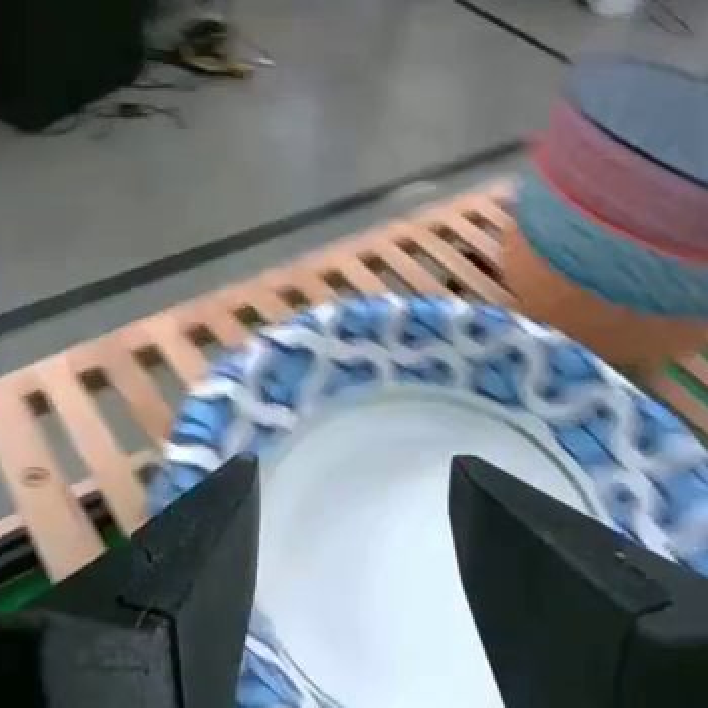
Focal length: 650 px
**Estimate the distance from the fingertips to the light blue bowl at pixel column 664, row 284. [m] A rough figure will do. Answer in JSON.**
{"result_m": 0.20}

